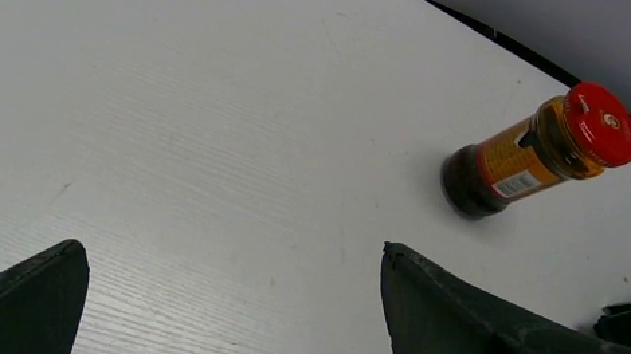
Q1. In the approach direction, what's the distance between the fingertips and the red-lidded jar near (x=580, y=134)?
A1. Approx. 17.9 centimeters.

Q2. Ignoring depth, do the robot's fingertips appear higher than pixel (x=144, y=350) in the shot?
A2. Yes.

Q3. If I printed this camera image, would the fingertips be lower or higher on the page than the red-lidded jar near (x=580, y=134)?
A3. In the camera image, the fingertips appear lower than the red-lidded jar near (x=580, y=134).

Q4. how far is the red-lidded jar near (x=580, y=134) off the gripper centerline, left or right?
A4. Maybe 23.1 centimeters right.

